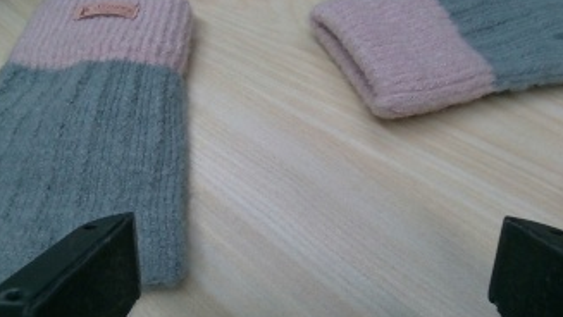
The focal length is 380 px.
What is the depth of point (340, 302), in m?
0.12
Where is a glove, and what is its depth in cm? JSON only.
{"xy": [431, 49], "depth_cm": 16.2}
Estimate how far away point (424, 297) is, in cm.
12.4
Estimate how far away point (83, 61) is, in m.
0.17
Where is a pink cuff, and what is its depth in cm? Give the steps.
Position in the image: (85, 28)
Opposite edges: (27, 29), (190, 33)
Apparent size = sqrt((190 - 27)^2 + (33 - 29)^2) = 163 px
Physical size ≈ 8.1 cm
Distance from the camera = focal length * physical size / apparent size = 380 * 8.1 / 163 = 18.9 cm
